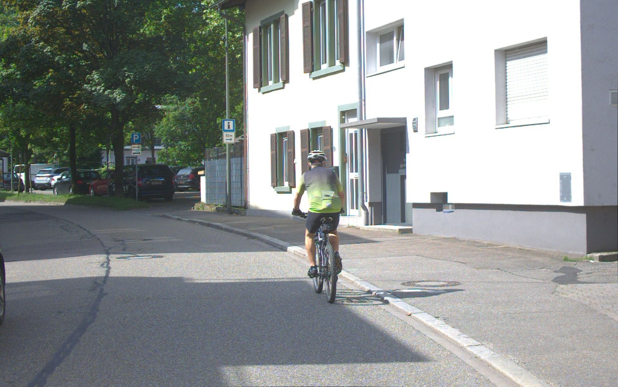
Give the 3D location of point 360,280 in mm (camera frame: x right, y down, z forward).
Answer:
(739, 1240, 15131)

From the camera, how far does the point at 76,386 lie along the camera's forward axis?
7.90m

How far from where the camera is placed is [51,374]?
27.4 feet

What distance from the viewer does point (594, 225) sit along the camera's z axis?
17180 mm

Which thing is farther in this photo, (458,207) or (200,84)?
(200,84)

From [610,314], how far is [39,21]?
128 feet

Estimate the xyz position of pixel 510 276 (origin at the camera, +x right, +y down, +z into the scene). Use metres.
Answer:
(2.85, 1.21, 15.48)

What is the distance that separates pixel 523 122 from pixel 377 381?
1196cm

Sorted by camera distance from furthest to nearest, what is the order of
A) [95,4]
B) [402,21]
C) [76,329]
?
[95,4] > [402,21] > [76,329]

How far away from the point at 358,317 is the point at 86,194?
4580 cm

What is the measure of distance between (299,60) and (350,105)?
4.25 meters

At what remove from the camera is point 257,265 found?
18071mm

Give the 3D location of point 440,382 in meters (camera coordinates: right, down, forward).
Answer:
(0.97, 1.39, 8.00)

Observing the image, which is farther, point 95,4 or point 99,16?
point 99,16

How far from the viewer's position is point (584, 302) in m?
12.3

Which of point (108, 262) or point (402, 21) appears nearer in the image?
point (108, 262)

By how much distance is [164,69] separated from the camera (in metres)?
44.0

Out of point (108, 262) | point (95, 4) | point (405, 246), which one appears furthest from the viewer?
point (95, 4)

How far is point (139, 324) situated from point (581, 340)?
4.35m

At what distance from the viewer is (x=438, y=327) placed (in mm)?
10720

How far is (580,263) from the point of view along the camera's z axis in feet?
55.3

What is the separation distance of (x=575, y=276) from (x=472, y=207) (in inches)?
228

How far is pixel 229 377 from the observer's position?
8277mm
